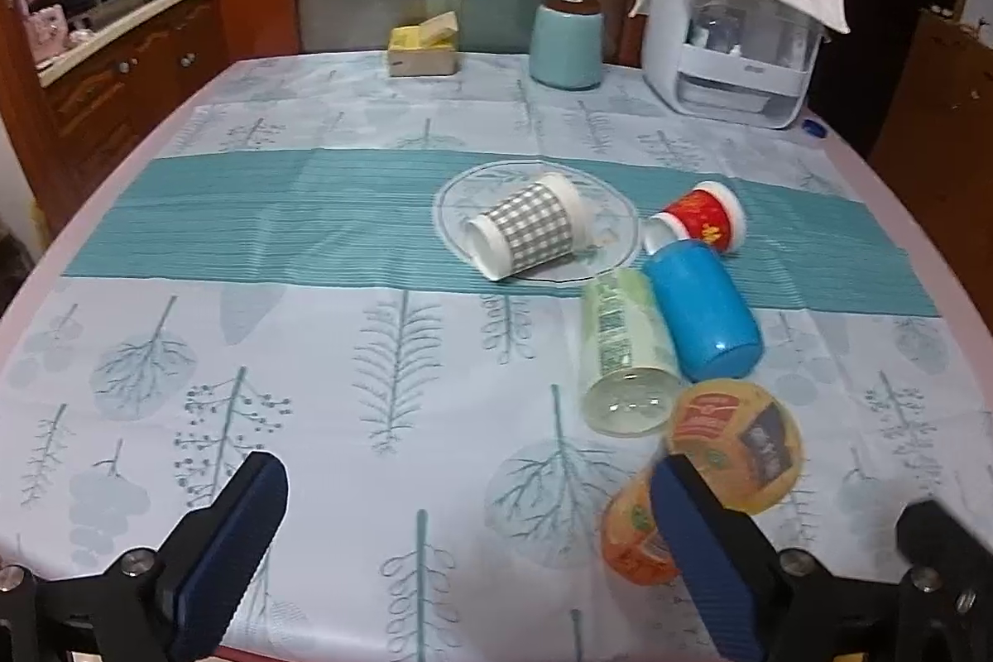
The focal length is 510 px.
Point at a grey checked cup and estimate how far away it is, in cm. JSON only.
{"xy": [530, 227], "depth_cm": 42.3}
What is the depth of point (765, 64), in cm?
65.1
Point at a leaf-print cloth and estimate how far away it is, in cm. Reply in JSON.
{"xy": [319, 367], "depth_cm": 38.4}
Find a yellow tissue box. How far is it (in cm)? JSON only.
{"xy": [424, 49], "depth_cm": 76.3}
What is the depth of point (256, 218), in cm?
51.6
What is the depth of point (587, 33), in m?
0.711
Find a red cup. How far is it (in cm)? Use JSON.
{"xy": [703, 216], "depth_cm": 44.3}
